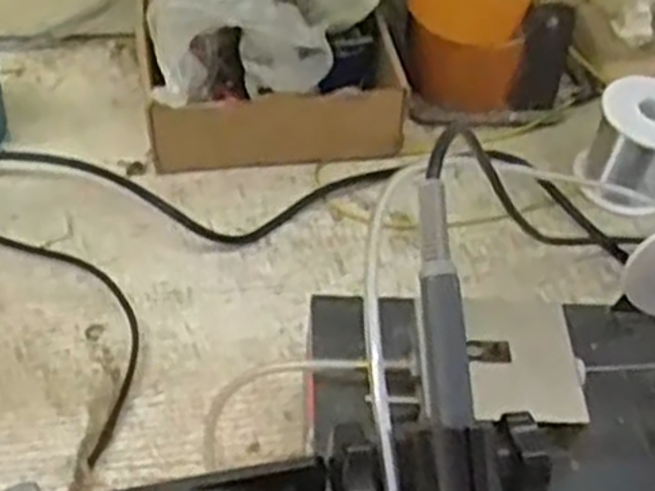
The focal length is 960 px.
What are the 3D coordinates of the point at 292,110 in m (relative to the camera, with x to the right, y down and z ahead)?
(-0.021, -0.080, 0.568)

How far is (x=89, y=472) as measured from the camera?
45.1 cm

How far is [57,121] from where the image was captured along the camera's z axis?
63.4 cm

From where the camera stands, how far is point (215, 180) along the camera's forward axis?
0.603 meters

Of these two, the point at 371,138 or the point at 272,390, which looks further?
the point at 371,138

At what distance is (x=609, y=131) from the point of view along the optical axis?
1.928 feet

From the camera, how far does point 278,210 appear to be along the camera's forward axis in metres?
0.588

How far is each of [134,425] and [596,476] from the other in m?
0.223

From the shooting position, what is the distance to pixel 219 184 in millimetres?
601

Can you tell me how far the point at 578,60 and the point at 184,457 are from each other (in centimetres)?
40.7

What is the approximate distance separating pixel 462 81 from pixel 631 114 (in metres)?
0.132

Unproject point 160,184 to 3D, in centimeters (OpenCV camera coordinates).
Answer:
(-10.5, -3.8, 59.8)

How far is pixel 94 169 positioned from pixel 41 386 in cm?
15.5

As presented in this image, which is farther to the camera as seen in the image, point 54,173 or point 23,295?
point 54,173

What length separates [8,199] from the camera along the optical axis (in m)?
0.578

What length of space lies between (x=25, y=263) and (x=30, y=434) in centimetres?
11.6

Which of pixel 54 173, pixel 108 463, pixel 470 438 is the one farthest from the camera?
pixel 54 173

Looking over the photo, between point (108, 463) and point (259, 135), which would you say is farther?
point (259, 135)

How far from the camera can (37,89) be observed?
2.125ft

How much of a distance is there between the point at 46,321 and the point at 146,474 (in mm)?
112

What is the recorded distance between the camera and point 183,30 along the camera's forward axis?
51.2cm

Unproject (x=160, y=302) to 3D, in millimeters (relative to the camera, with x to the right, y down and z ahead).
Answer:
(-93, 32, 531)

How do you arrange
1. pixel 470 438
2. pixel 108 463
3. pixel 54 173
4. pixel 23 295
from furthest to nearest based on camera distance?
pixel 54 173 → pixel 23 295 → pixel 108 463 → pixel 470 438
